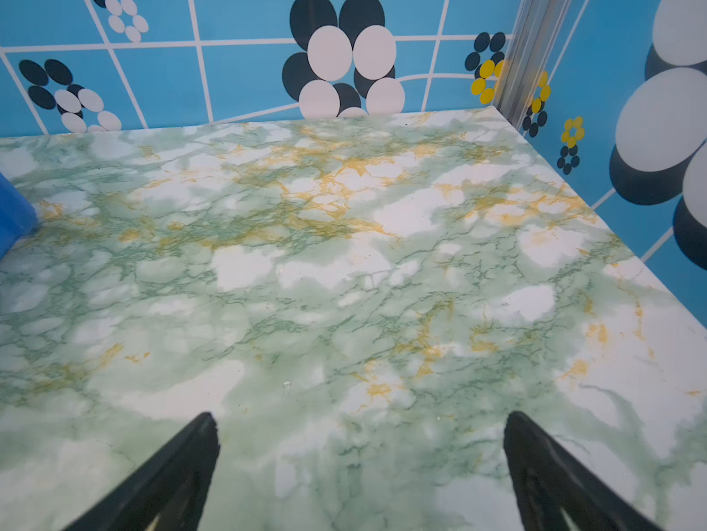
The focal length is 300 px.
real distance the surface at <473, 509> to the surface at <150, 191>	321 millimeters.
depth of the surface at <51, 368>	170 millimeters.
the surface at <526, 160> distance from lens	315 millimeters.
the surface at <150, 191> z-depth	268 millimeters.
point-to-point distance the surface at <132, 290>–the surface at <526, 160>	374 millimeters.
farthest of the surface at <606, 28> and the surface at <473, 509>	The surface at <606, 28>.
